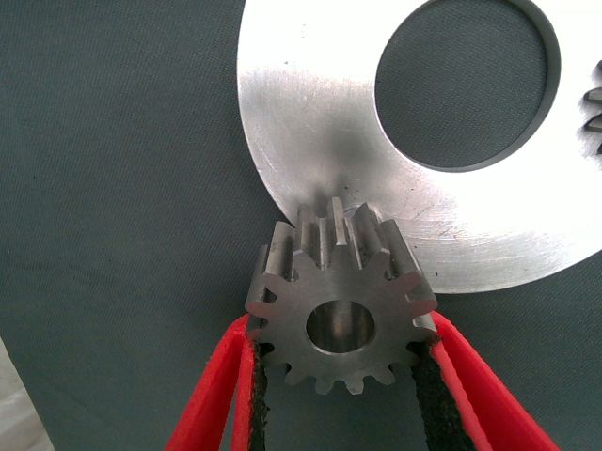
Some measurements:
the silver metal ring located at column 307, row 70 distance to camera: 0.109 metres
